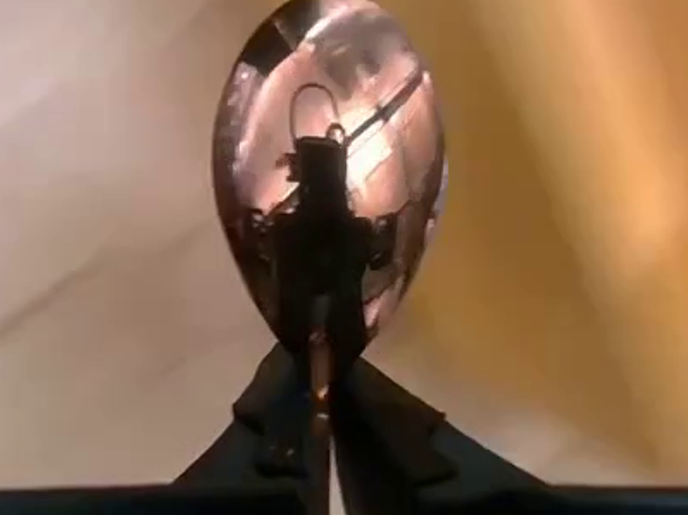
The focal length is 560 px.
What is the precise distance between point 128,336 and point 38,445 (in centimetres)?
4.3

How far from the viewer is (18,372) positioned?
156 mm

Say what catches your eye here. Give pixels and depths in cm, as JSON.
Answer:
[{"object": "spoon", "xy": [325, 164], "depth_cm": 8.8}]

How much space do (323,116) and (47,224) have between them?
109 millimetres

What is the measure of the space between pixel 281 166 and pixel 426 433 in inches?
1.76

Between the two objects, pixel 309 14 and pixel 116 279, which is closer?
pixel 309 14

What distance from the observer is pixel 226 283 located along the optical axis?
0.183 meters

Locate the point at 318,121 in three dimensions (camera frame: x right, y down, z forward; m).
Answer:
(-0.004, -0.021, 0.088)

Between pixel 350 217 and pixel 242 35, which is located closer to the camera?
pixel 350 217

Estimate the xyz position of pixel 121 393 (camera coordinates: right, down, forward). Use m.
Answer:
(-0.071, 0.044, 0.170)

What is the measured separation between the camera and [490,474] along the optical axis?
0.207 feet

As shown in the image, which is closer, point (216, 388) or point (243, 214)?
point (243, 214)

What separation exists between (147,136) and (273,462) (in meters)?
0.135

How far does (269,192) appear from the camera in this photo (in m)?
0.088

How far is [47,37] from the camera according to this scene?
15.4cm

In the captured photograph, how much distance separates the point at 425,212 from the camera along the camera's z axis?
9.7 cm

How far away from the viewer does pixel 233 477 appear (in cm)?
5.8

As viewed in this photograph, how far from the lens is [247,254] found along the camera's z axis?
91mm
